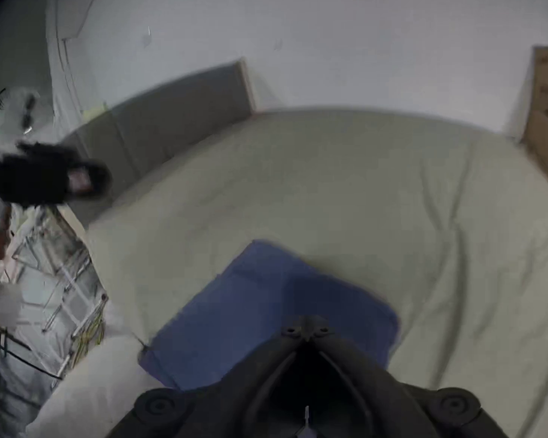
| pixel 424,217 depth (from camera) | 295 millimetres |
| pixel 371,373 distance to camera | 56 millimetres |
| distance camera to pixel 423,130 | 585 millimetres |
